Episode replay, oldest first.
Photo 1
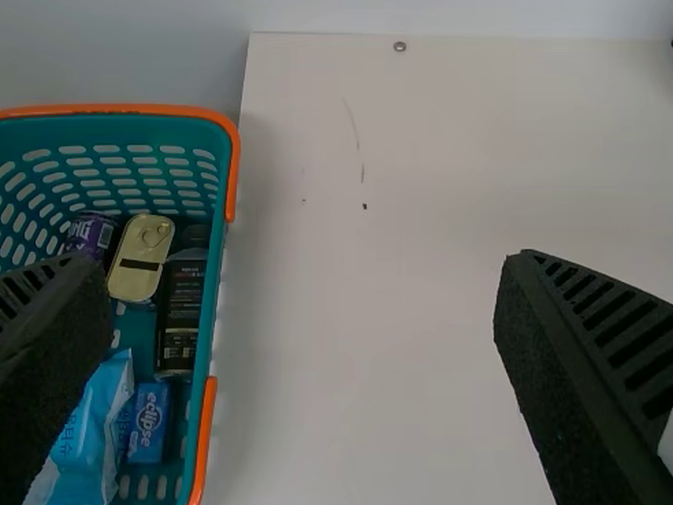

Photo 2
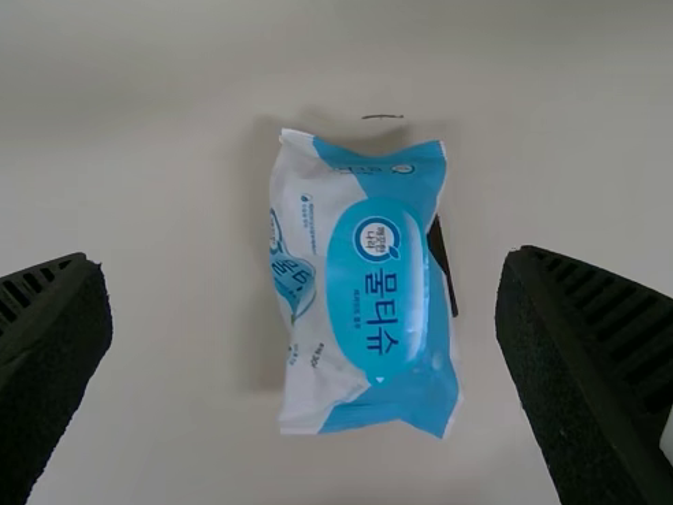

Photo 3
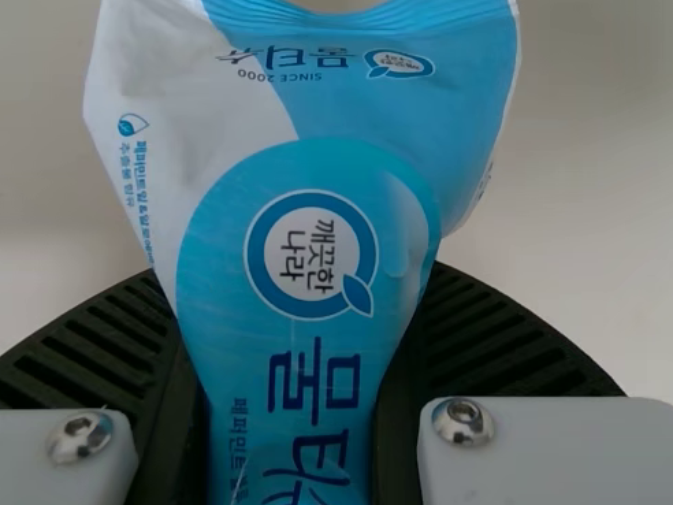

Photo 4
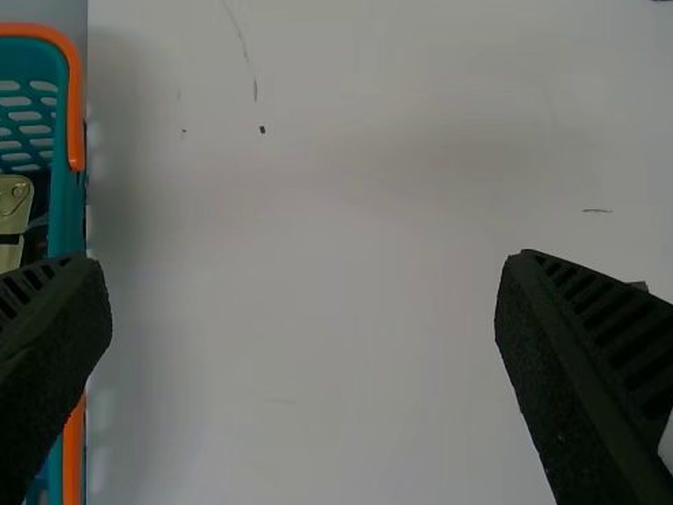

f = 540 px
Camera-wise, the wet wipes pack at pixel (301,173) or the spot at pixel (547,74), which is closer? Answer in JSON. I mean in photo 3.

{"value": "wet wipes pack at pixel (301,173)"}

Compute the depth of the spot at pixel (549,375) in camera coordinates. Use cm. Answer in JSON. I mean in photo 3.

{"value_cm": 8.4}

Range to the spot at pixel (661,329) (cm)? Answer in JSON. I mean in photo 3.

{"value_cm": 21.2}

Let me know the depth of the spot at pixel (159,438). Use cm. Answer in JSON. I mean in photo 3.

{"value_cm": 7.6}

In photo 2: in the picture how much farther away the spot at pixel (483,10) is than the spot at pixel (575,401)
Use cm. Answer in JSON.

{"value_cm": 21.2}

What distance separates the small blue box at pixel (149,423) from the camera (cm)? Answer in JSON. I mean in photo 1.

{"value_cm": 53.4}

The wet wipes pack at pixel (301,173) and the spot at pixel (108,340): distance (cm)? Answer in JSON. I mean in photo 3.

{"value_cm": 4.4}

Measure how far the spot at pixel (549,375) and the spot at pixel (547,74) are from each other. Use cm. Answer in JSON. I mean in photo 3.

{"value_cm": 13.8}

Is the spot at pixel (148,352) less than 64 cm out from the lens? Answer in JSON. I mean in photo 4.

{"value": true}

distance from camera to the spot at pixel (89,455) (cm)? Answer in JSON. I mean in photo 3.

{"value_cm": 6.5}

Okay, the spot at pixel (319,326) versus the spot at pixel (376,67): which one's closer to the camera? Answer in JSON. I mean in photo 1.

{"value": "spot at pixel (319,326)"}

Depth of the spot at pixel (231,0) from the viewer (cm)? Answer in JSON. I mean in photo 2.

{"value_cm": 27.3}

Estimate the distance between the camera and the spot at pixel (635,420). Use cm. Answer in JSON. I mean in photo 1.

{"value_cm": 7.1}

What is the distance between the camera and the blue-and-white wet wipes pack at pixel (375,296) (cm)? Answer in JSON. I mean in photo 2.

{"value_cm": 22.6}

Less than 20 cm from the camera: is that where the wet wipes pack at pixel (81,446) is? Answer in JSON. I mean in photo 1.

{"value": false}

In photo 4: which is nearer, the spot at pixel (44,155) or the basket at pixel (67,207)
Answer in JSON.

{"value": "basket at pixel (67,207)"}

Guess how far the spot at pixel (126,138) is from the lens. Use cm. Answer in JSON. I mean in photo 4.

{"value_cm": 39.1}

